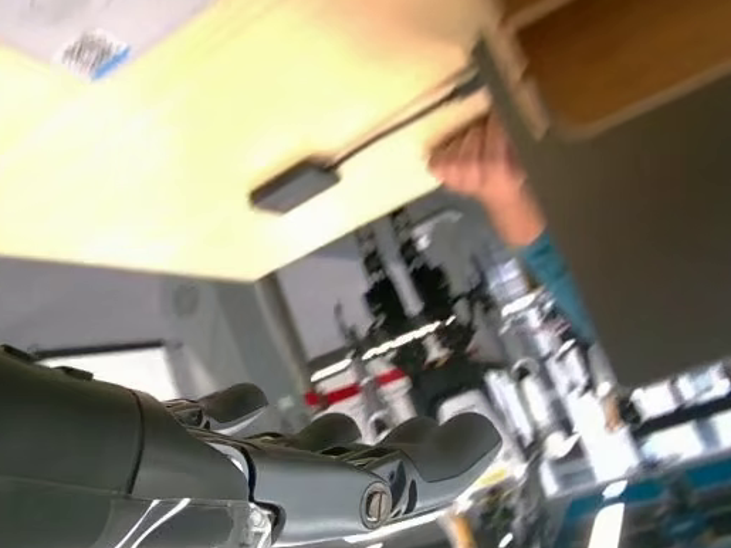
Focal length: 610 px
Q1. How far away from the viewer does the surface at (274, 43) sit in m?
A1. roughly 0.35 m

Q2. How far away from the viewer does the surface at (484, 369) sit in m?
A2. roughly 2.35 m

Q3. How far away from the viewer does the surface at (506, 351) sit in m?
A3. roughly 2.38 m

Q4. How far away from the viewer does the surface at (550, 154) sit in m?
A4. roughly 0.36 m

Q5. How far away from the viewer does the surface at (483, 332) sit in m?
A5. roughly 2.46 m

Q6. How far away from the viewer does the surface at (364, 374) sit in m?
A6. roughly 2.35 m

